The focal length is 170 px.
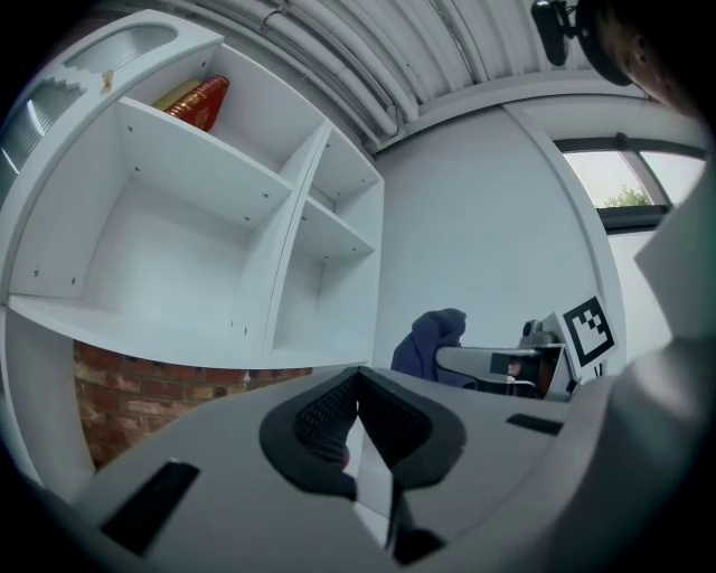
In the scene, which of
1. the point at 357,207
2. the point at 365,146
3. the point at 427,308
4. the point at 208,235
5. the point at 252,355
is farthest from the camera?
the point at 365,146

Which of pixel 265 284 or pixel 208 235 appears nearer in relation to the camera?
pixel 265 284

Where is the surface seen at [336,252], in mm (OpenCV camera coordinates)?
(-72, -109, 543)

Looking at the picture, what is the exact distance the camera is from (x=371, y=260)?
0.504m

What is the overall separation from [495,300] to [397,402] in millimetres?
704

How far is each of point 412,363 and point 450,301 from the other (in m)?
0.584

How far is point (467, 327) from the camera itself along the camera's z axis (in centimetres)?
59.3

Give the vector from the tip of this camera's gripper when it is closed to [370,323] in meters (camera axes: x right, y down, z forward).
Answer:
(0.026, 0.052, 0.345)

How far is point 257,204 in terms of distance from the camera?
326 millimetres

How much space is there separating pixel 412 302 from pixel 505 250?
0.466 m

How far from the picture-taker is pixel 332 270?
605 millimetres

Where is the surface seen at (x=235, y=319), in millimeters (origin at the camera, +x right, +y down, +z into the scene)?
(-273, 76, 324)

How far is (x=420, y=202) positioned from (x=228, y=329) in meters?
1.029

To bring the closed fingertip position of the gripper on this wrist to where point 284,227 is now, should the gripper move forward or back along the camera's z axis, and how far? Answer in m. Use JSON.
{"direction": "forward", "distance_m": 0.168}

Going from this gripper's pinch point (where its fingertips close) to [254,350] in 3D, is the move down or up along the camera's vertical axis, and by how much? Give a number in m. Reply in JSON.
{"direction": "down", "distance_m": 0.045}

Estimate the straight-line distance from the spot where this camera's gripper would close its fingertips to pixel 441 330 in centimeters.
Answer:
9.7

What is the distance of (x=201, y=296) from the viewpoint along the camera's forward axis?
0.332 meters

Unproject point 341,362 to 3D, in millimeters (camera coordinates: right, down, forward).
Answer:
(-37, 169, 353)

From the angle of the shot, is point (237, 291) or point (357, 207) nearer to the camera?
point (237, 291)

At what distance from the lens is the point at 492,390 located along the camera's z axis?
0.395 feet

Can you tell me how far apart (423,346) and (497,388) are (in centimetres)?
8.7

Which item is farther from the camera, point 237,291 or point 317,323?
point 317,323

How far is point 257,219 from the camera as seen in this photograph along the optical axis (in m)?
0.386

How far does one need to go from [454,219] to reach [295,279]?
76.2 cm

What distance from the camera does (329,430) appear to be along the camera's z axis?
2.83 inches

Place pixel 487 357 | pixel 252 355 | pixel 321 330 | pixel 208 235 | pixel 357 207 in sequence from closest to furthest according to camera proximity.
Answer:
pixel 487 357 → pixel 252 355 → pixel 208 235 → pixel 321 330 → pixel 357 207

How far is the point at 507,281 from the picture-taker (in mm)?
536
